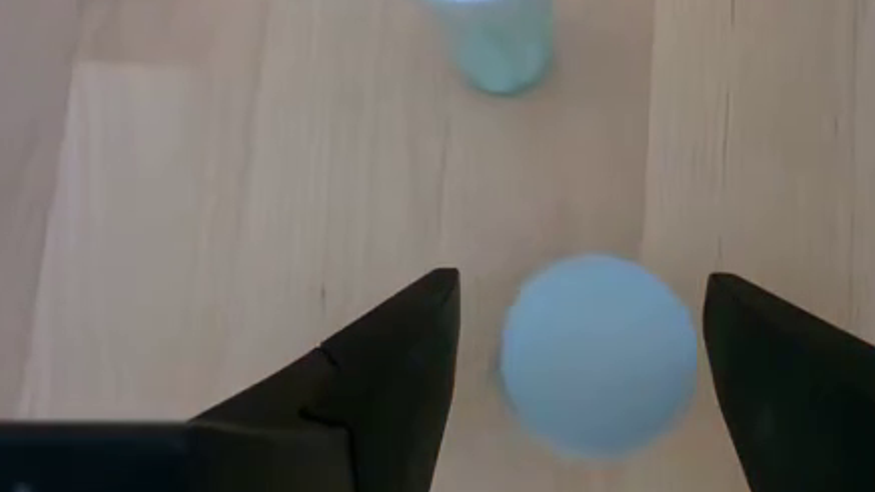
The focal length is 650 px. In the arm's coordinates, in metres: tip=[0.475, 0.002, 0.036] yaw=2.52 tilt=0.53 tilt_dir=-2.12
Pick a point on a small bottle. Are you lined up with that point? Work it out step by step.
Small bottle: at (595, 355)
Going straight down, the gripper lands at: (586, 305)
Gap right in the picture ~ 0.000 m
Gap up in the picture ~ -0.007 m
Picture right, in the arm's axes = (cos(yaw), sin(yaw)) = (cos(2.52), sin(2.52)) = (-0.813, 0.582)
Picture up, in the arm's axes = (-sin(yaw), cos(yaw)) = (-0.582, -0.813)
Move = gap right * picture right + gap up * picture up = 0.000 * (-0.813, 0.582) + (-0.007) * (-0.582, -0.813) = (0.004, 0.006) m
New position = tip + move = (0.475, 0.002) + (0.004, 0.006) = (0.479, 0.008) m
Length of the move = sqrt(0.004**2 + 0.006**2) = 0.007 m
Lined up (within 0.02 m)? 0.007 < 0.02, so yes
